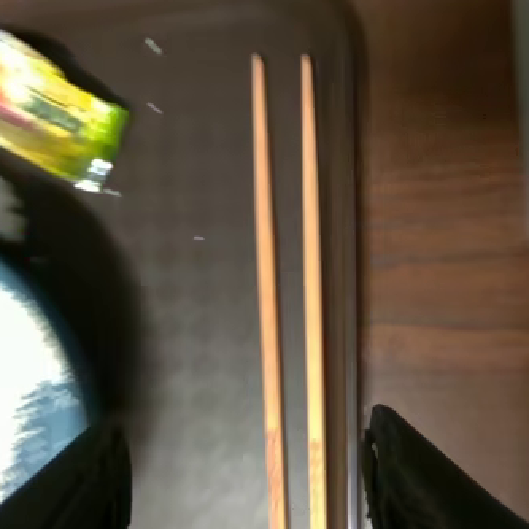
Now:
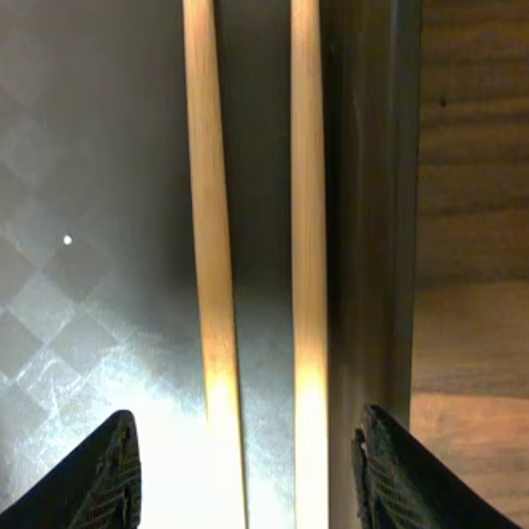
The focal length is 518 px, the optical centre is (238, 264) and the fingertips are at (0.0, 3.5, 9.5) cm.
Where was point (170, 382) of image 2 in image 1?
[243, 309]
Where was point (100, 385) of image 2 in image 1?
[210, 311]
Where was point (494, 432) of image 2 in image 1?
[422, 349]
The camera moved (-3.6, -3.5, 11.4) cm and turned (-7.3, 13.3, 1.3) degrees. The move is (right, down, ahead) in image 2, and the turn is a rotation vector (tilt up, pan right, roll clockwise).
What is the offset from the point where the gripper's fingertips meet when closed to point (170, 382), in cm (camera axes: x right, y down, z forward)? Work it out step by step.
In image 1: (243, 309)
Lens distortion: small
Corrected for the turn = (243, 309) rotated by (7.3, -13.3, -1.3) degrees = (121, 244)
Disparity in y = 244 − 382 = -138 px
Pixels from centre = 244 − 264 = -20 px
Depth = (focal length × move down − pixels from centre × move ahead) / disparity = (518 × (-3.5) − (-20) × 11.4) / (-138) = (-1813 − (-228)) / (-138) = -1585 / (-138) = 11.5 cm
Right of the camera = (x − centre x) × depth / focal length = (170 − 238) × 11.5 / 518 = -1.5 cm
Down from the camera = (y − centre y) × depth / focal length = (382 − 264) × 11.5 / 518 = 2.6 cm
From the fingertips = (right, down, depth) − fingertips = (-1.5, 2.6, 11.5) − (0.0, 3.5, 9.5) = (-1.5, -0.9, 2.0) cm
If I closed now, would that point be between the fingertips? no
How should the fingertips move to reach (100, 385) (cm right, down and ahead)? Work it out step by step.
In image 1: (210, 311)
Lens distortion: small
Corrected for the turn = (210, 311) rotated by (7.3, -13.3, -1.3) degrees = (86, 247)
Disparity in y = 247 − 385 = -138 px
Pixels from centre = 247 − 264 = -17 px
Depth = (focal length × move down − pixels from centre × move ahead) / disparity = (518 × (-3.5) − (-17) × 11.4) / (-138) = (-1813 − (-193.8)) / (-138) = -1619.2 / (-138) = 11.7 cm
Right of the camera = (x − centre x) × depth / focal length = (100 − 238) × 11.7 / 518 = -3.1 cm
Down from the camera = (y − centre y) × depth / focal length = (385 − 264) × 11.7 / 518 = 2.7 cm
From the fingertips = (right, down, depth) − fingertips = (-3.1, 2.7, 11.7) − (0.0, 3.5, 9.5) = (-3.1, -0.8, 2.2) cm
If I closed now, would that point be between the fingertips? no
